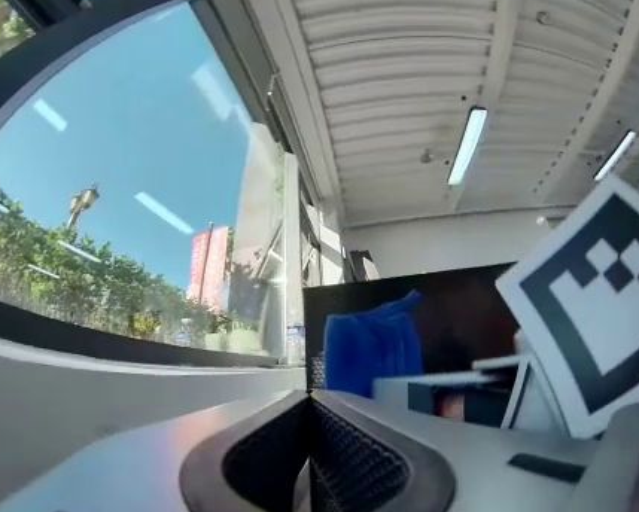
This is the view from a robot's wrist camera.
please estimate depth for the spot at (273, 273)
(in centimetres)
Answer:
Approximately 164.5 centimetres.
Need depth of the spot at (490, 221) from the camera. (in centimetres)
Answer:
Approximately 371.6 centimetres.
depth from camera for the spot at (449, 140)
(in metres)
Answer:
Approximately 2.707 metres.
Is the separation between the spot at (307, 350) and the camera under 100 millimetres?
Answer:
No.
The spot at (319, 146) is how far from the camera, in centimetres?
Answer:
Approximately 245.9 centimetres.
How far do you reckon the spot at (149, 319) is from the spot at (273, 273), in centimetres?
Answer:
Approximately 108.1 centimetres.
